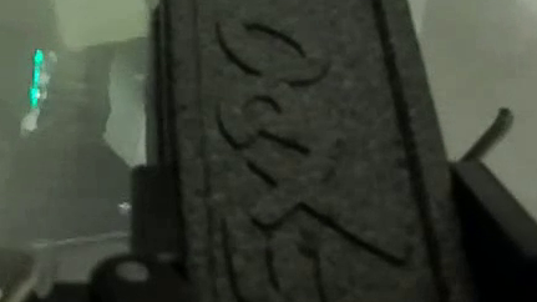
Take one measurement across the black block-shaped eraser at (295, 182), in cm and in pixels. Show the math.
Actual size ≈ 4.7 cm
Opposite edges: (178, 211), (442, 147)
Size in pixels = √((442 - 178)² + (211 - 147)²) = 272 px
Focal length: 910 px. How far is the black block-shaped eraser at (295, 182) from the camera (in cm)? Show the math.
Depth = focal length · actual size / size in pixels = 910 · 4.7 / 272 = 15.7 cm
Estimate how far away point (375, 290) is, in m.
0.14
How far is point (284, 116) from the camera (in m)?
0.16
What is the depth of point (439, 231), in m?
0.14
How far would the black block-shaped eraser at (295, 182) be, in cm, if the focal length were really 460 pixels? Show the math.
Depth = focal length · actual size / size in pixels = 460 · 4.7 / 272 = 7.9 cm
